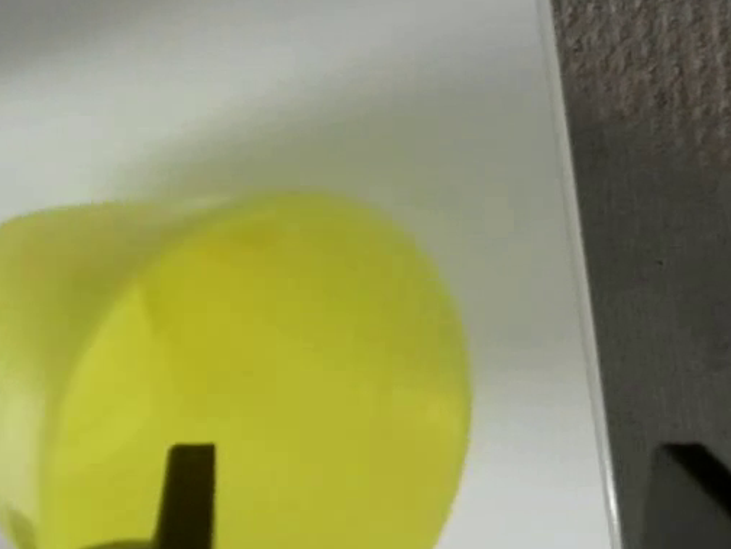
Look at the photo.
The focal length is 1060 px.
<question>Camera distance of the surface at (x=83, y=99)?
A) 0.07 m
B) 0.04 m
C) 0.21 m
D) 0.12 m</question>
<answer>C)</answer>
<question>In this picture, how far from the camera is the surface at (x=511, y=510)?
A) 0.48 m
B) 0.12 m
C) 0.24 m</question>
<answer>C)</answer>
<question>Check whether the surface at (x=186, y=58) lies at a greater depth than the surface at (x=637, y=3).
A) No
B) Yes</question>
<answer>A)</answer>
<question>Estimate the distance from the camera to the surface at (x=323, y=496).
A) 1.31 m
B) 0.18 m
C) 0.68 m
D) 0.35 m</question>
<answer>B)</answer>
